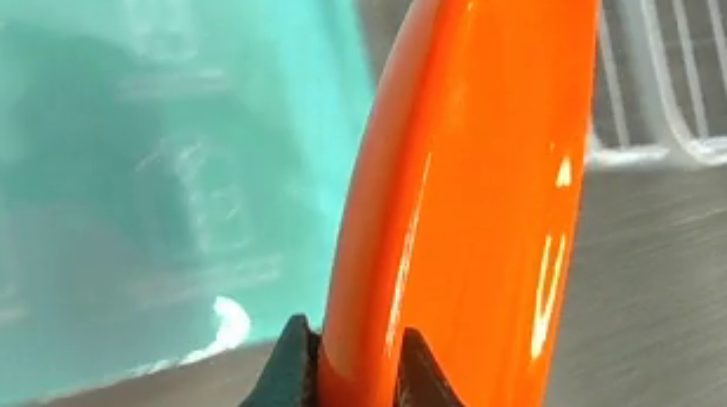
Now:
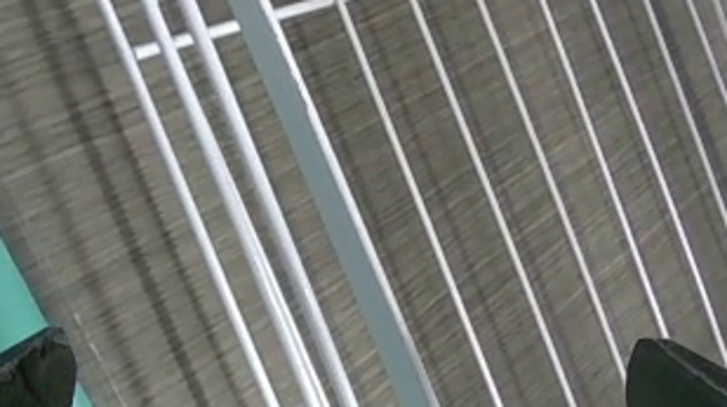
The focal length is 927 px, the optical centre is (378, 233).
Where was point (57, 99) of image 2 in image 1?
out of view
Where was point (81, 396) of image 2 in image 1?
out of view
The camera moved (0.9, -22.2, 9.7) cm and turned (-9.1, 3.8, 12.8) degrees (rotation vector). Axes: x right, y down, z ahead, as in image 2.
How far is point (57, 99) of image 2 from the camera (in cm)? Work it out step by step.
Same point in image 1: out of view, so can't triangulate
Depth by eye ≈ 25.8 cm
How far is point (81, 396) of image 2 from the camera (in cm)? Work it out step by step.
Same point in image 1: out of view, so can't triangulate
Depth by eye ≈ 24.9 cm
